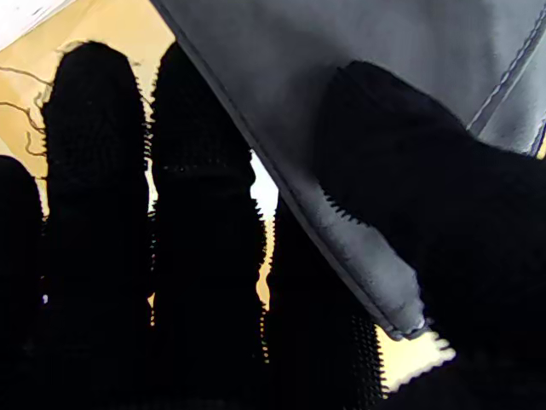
Q1. Would the point at [16, 99] be farther from the viewpoint than the point at [201, 167]? Return a boolean.
A1. True

Q2. What is the distance between the camera and the point at [80, 82]? Reply in plain English.
A2. From where the picture was taken, the point at [80, 82] is about 8.7 centimetres away.

Q3. From the point at [336, 187], how far is the point at [16, 99]? Reply in plain English.
A3. The 3D distance between the point at [336, 187] and the point at [16, 99] comes to 46.7 centimetres.

Q4. How far apart are the point at [80, 82] and the point at [81, 185] in real space, point to point? Reply in plain English.
A4. The distance from the point at [80, 82] to the point at [81, 185] is 2.1 centimetres.

Q5. Please estimate how far the point at [244, 208] lies from the point at [323, 44]. Reply in plain English.
A5. The segment joining the point at [244, 208] and the point at [323, 44] has a length of 4.0 centimetres.

Q6. Checking: how far is the point at [323, 44] from my camera right now? Reply in plain English.
A6. The point at [323, 44] lies at roughly 10.4 centimetres from the camera.

Q7. From where this photo was taken, how far away is the point at [81, 185]? Reply in plain English.
A7. Measured from the camera, the point at [81, 185] is 8.7 centimetres away.

